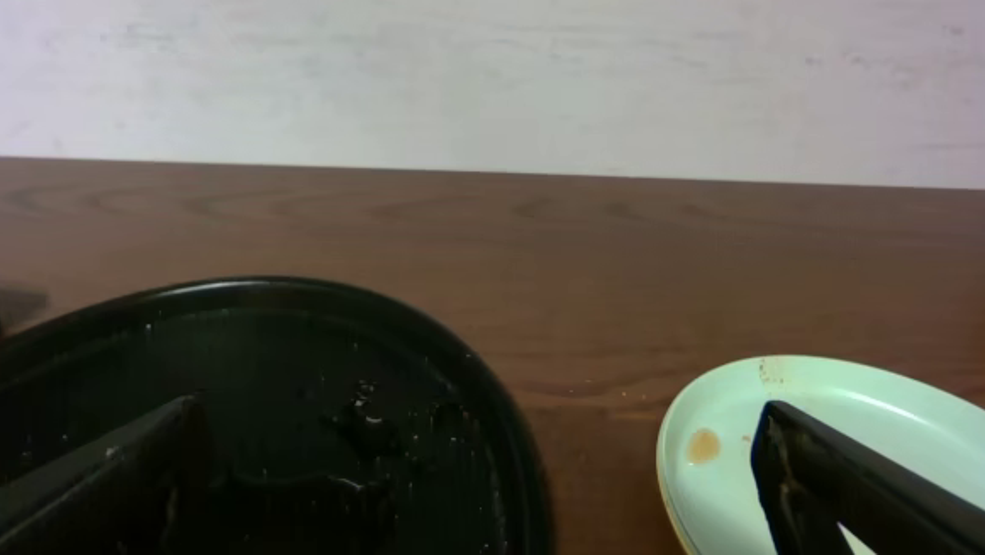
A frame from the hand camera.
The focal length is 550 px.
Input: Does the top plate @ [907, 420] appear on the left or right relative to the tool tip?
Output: Right!
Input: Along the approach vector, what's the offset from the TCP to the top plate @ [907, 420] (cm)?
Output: Around 16.7 centimeters forward.
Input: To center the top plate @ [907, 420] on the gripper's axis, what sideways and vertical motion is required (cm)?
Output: Shift 24.1 centimeters right and 14.3 centimeters down.
